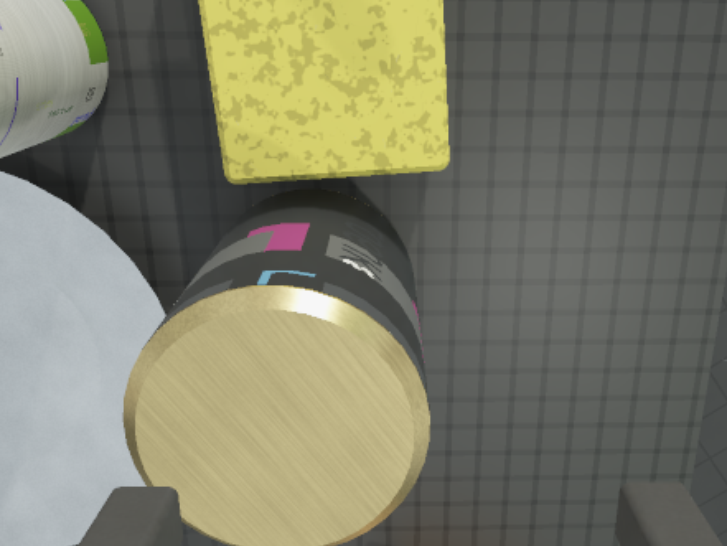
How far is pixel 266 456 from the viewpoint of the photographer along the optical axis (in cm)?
18.1

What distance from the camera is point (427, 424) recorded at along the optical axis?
0.18 metres

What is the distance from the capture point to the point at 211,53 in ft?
0.72

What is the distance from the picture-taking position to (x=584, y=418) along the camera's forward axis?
0.30 metres

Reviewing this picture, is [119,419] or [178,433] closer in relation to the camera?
[178,433]

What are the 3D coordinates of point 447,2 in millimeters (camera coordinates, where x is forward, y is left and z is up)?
(251, -28, 89)

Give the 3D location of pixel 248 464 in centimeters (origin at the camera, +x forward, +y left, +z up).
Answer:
(18.2, 2.8, -4.6)

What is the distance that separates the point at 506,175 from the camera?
26.8 cm

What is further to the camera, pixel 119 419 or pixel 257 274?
pixel 119 419

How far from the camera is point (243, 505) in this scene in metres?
0.18

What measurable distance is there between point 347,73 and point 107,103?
9.3 centimetres

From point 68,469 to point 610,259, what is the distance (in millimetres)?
226

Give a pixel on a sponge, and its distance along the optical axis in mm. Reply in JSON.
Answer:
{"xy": [320, 15], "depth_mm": 217}

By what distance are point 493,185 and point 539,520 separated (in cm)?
14.7

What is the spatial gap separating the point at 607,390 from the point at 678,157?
9.4 centimetres

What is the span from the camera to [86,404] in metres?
0.30

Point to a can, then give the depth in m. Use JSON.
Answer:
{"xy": [287, 380], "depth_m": 0.174}

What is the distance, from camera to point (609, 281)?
0.918 feet
